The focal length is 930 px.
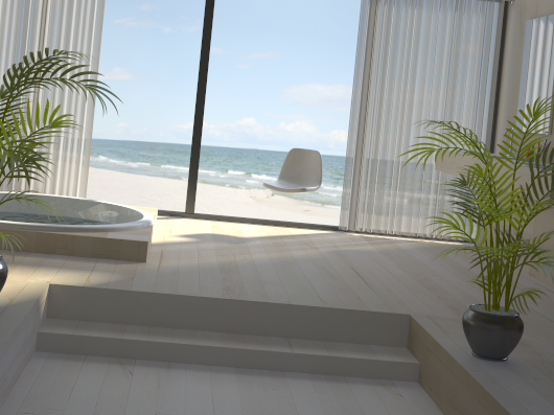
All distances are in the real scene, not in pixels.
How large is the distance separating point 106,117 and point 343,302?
43.2ft

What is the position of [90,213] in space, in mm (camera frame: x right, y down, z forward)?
(-1390, 46, 6884)

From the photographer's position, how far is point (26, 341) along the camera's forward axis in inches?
161

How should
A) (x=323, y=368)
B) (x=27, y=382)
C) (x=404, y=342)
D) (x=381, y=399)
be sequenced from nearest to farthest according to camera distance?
1. (x=27, y=382)
2. (x=381, y=399)
3. (x=323, y=368)
4. (x=404, y=342)

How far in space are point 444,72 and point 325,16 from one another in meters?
10.3

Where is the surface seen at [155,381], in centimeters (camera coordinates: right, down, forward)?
(-54, 76, 417)

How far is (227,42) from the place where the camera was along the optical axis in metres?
17.7

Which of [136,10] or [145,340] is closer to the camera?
[145,340]

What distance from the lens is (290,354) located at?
14.8 feet

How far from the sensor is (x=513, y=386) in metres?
3.73

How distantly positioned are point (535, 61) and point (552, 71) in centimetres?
35

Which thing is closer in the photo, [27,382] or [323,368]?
[27,382]

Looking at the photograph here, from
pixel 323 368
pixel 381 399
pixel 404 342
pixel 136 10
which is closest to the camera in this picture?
pixel 381 399

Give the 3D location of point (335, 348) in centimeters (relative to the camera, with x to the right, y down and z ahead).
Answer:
(28, 69, 469)

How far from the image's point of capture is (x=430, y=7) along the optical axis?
7.54 m

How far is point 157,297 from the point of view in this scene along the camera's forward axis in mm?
4706

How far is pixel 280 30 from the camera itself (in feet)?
58.0

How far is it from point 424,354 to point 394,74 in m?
3.54

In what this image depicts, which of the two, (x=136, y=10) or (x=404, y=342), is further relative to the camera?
(x=136, y=10)

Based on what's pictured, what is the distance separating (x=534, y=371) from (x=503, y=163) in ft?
2.90

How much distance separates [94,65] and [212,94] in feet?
34.3

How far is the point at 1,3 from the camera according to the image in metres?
7.25

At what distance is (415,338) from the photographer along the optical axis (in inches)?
185
